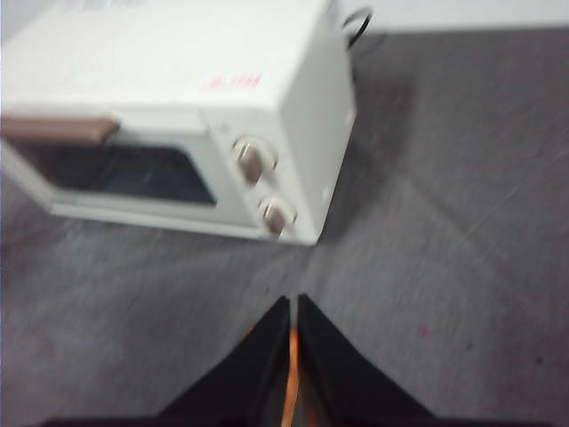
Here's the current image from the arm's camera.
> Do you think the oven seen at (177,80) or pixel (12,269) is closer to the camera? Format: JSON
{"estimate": "oven seen at (177,80)"}
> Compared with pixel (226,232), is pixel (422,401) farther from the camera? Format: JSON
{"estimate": false}
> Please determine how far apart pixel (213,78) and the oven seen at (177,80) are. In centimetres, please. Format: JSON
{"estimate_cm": 3.1}
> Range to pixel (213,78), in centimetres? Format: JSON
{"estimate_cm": 30.6}
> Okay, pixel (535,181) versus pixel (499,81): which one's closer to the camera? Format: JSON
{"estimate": "pixel (535,181)"}
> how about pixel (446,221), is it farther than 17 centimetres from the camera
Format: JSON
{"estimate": true}
